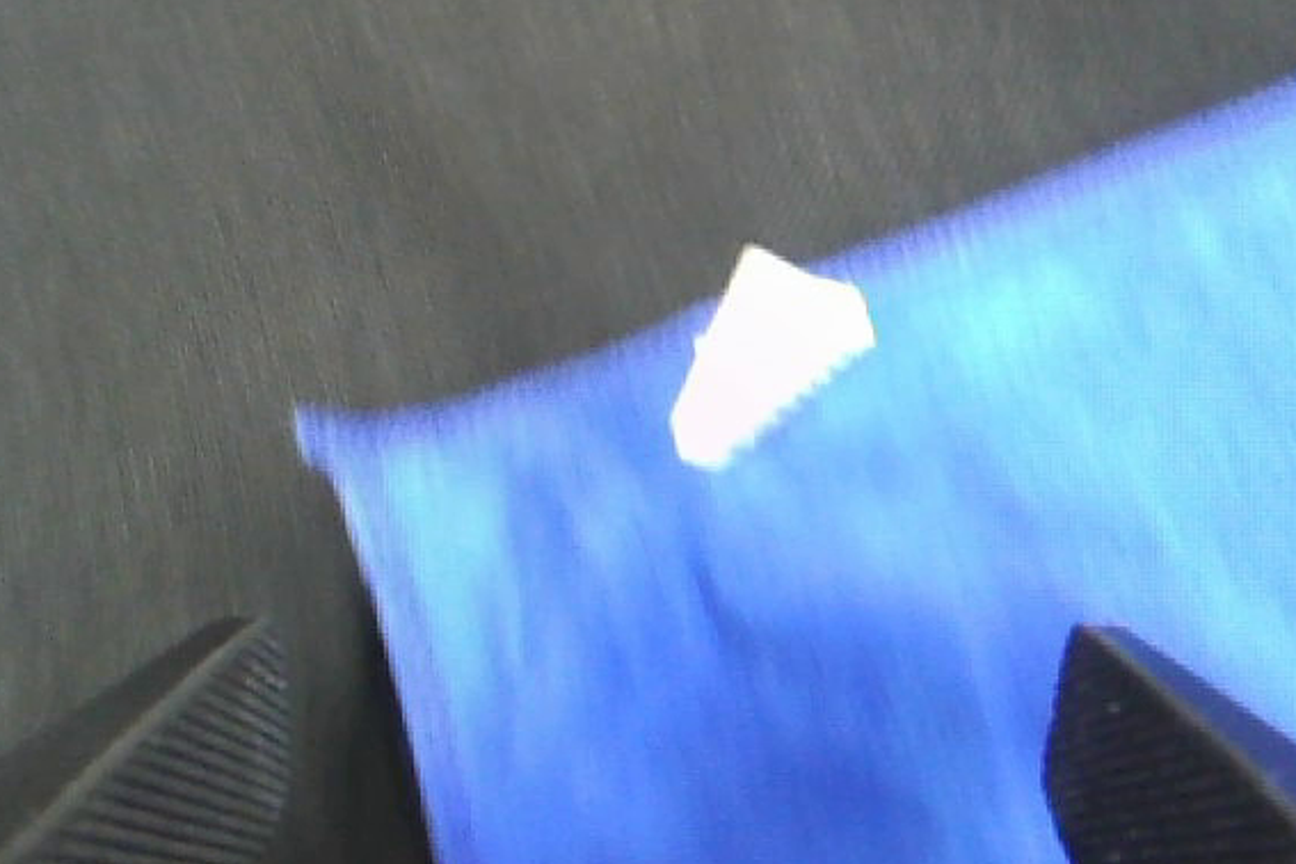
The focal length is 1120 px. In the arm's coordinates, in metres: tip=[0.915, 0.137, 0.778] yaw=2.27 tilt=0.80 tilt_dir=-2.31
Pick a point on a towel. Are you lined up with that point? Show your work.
Towel: at (705, 666)
Going straight down, the gripper lands at: (709, 756)
Error right in the image ~ 0.000 m
Error up in the image ~ 0.013 m
Image right, in the arm's axes = (cos(yaw), sin(yaw)) = (cos(2.27), sin(2.27)) = (-0.644, 0.765)
Image up, in the arm's axes = (-sin(yaw), cos(yaw)) = (-0.765, -0.644)
Move = error right * image right + error up * image up = 0.000 * (-0.644, 0.765) + 0.013 * (-0.765, -0.644) = (-0.010, -0.008) m
New position = tip + move = (0.915, 0.137) + (-0.010, -0.008) = (0.905, 0.129) m
Distance to move = sqrt((-0.010)**2 + (-0.008)**2) = 0.013 m
Lined up (within 0.02 m)? 0.013 < 0.02, so yes
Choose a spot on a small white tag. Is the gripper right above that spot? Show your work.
Small white tag: at (766, 355)
Going straight down, the gripper lands at: (709, 756)
Error right in the image ~ 0.010 m
Error up in the image ~ 0.063 m
Image right, in the arm's axes = (cos(yaw), sin(yaw)) = (cos(2.27), sin(2.27)) = (-0.644, 0.765)
Image up, in the arm's axes = (-sin(yaw), cos(yaw)) = (-0.765, -0.644)
Move = error right * image right + error up * image up = 0.010 * (-0.644, 0.765) + 0.063 * (-0.765, -0.644) = (-0.055, -0.033) m
New position = tip + move = (0.915, 0.137) + (-0.055, -0.033) = (0.860, 0.104) m
Distance to move = sqrt((-0.055)**2 + (-0.033)**2) = 0.064 m
Lined up (within 0.02 m)? 0.064 >= 0.02, so no
